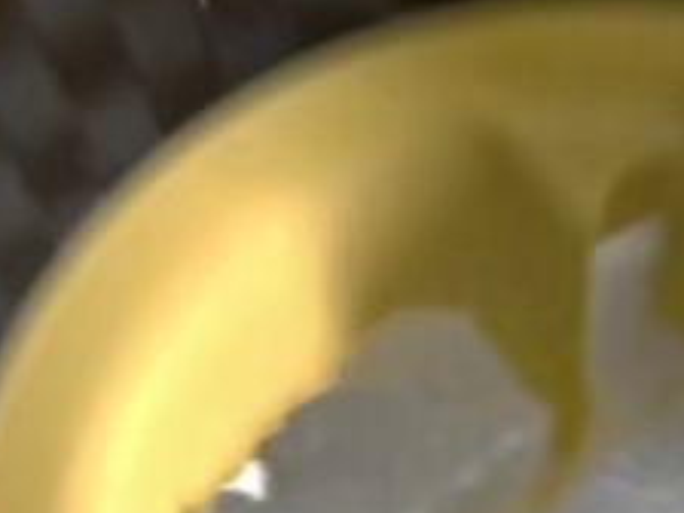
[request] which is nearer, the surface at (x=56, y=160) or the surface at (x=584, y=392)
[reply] I'd say the surface at (x=584, y=392).
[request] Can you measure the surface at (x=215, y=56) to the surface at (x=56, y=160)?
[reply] About 0.03 meters.
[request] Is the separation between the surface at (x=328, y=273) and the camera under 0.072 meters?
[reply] No.
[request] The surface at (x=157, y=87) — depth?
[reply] 0.16 meters from the camera.
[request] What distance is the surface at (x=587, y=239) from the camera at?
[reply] I'd say 0.14 meters.
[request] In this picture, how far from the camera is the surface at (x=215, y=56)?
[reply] 0.16 meters from the camera.
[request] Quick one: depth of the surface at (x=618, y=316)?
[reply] Roughly 0.14 meters from the viewpoint.
